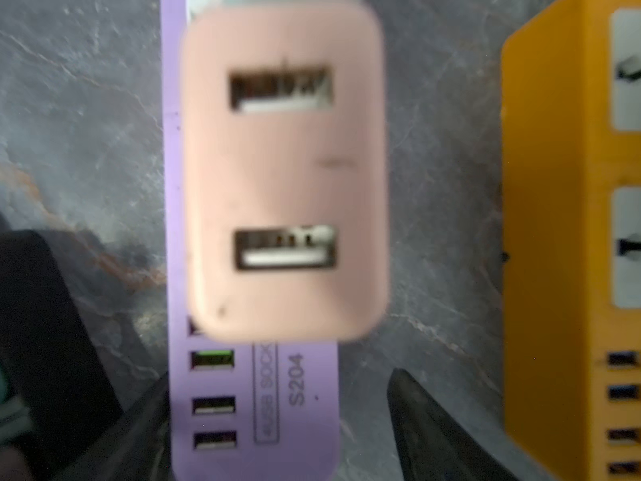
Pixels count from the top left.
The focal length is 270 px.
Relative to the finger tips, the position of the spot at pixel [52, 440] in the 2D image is lower.
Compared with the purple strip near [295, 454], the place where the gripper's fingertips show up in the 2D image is higher.
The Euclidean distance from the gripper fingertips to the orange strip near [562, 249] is 102 mm.
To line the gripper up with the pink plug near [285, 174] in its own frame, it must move 79 mm up.
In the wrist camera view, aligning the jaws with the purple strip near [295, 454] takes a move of 4 mm to the right and 2 mm down.
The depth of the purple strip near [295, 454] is 78 mm.
